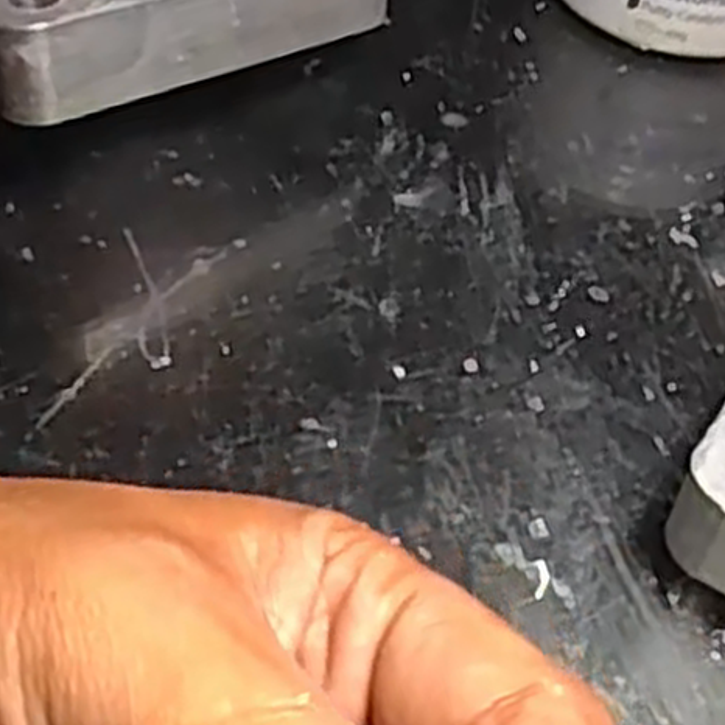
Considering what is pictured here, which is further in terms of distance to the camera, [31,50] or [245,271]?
[245,271]

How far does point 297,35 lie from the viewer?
303mm

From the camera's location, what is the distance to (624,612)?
9.91 inches

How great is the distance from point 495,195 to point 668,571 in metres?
0.112

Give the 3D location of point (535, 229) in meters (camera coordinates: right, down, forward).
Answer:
(0.045, -0.035, 0.314)

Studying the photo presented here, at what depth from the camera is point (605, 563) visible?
259 mm

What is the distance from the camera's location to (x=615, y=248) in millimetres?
314

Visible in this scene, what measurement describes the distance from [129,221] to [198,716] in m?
0.216

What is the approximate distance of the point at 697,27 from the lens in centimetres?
35.0

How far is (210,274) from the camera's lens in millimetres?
299

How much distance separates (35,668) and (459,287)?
0.662 feet

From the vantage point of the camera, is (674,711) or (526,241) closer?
(674,711)

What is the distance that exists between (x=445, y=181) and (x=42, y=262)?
0.108 m

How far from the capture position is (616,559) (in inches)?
10.22

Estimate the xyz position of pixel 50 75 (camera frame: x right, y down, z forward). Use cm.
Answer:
(-6.9, -6.4, 26.5)

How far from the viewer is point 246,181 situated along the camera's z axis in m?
0.320

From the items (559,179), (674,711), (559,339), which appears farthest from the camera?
(559,179)

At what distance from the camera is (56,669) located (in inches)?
4.45

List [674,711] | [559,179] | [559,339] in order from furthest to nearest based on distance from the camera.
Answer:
1. [559,179]
2. [559,339]
3. [674,711]

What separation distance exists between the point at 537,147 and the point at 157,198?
0.105m

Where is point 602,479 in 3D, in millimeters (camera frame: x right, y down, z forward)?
(54, 26, 270)

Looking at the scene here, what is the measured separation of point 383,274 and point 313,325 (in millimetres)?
24

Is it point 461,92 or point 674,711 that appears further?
point 461,92
